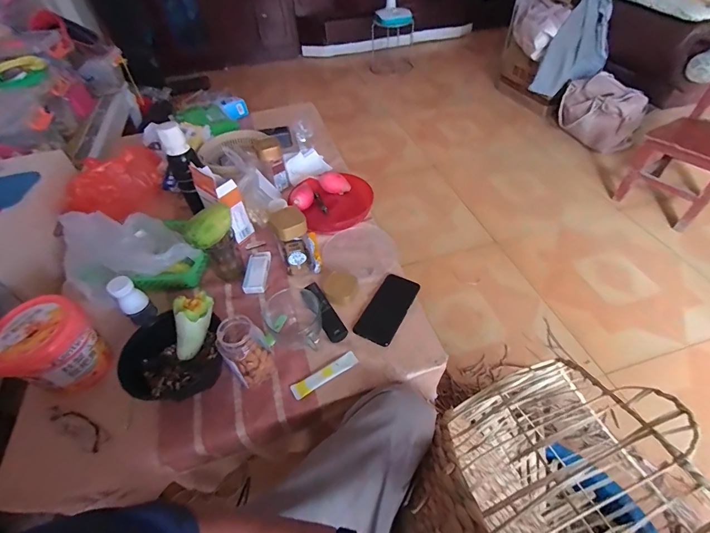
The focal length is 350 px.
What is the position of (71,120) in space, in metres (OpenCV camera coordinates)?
(-0.978, -0.503, 1.215)

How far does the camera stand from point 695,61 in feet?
5.14

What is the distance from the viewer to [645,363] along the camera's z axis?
1.04 metres

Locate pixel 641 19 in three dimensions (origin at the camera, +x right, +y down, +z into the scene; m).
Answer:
(1.358, -1.170, 1.669)

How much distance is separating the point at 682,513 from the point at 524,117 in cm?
183.5

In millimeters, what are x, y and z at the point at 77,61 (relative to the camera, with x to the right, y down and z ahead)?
(-1075, -793, 1361)

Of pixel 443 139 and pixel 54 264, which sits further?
pixel 443 139

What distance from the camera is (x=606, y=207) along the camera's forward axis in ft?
4.90

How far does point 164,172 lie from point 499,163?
1.48 meters

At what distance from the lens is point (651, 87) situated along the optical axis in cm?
169.0

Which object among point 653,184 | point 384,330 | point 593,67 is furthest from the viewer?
point 593,67

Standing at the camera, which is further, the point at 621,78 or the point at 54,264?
the point at 621,78

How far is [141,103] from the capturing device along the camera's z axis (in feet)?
6.00

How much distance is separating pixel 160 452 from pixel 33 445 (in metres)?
0.21

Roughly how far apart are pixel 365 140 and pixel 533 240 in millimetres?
967

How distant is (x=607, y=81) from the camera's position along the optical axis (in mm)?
1705

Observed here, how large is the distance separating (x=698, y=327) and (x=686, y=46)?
1316 mm

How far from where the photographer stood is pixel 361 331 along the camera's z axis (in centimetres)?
66.7

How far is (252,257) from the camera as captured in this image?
80.0 cm

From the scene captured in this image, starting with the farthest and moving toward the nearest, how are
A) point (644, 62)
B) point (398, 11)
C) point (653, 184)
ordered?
1. point (398, 11)
2. point (644, 62)
3. point (653, 184)

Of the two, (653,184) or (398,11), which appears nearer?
(653,184)

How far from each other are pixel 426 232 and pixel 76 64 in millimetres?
1515

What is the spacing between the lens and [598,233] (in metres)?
1.40
